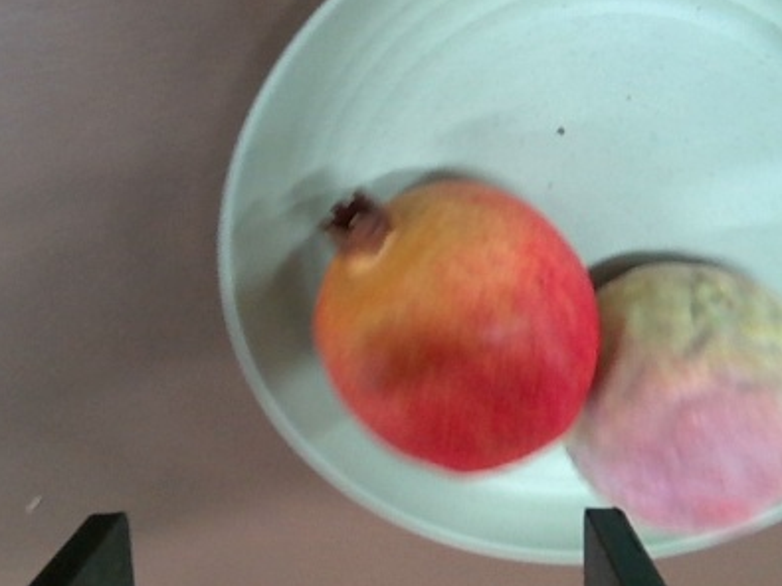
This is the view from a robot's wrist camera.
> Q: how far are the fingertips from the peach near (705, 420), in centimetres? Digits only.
10.1
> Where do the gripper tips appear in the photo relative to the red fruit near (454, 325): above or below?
below
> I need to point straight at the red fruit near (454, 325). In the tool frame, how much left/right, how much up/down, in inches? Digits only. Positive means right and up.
[0.9, 1.4]
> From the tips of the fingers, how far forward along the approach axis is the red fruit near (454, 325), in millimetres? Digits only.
33
